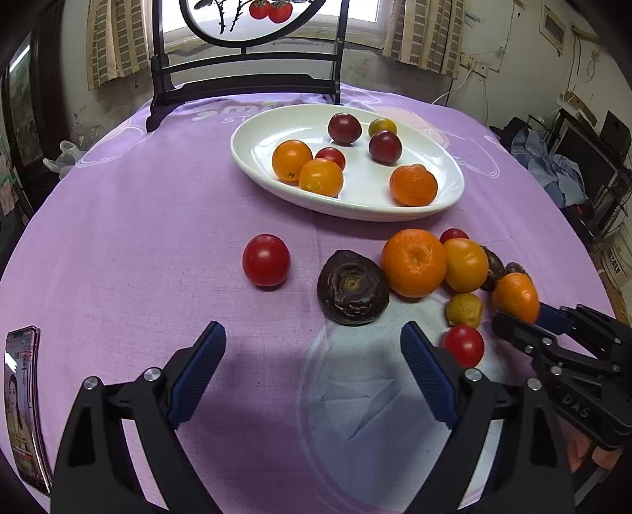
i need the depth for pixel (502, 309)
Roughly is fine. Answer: From where the picture was taken, pixel (502, 309) is about 13cm away.
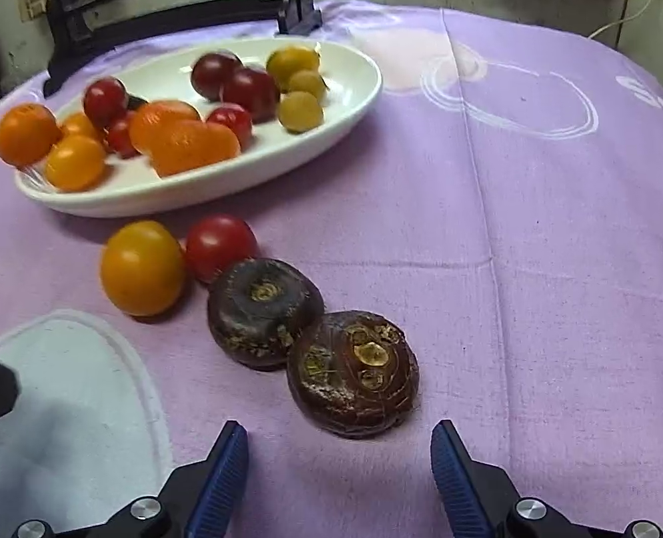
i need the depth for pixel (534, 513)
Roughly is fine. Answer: From where the picture was taken, pixel (534, 513) is about 7cm away.
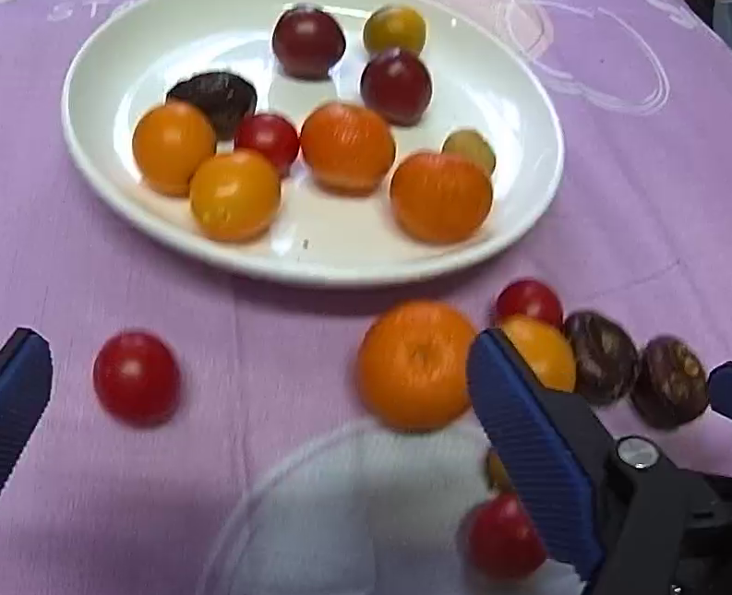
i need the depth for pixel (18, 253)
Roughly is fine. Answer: From where the picture was taken, pixel (18, 253) is about 21cm away.
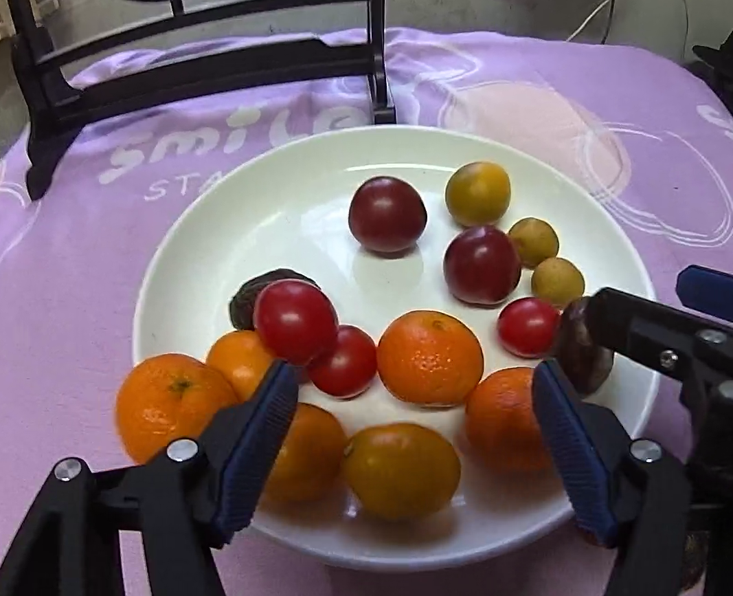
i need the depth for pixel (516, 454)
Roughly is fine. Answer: From where the picture was taken, pixel (516, 454) is about 14cm away.
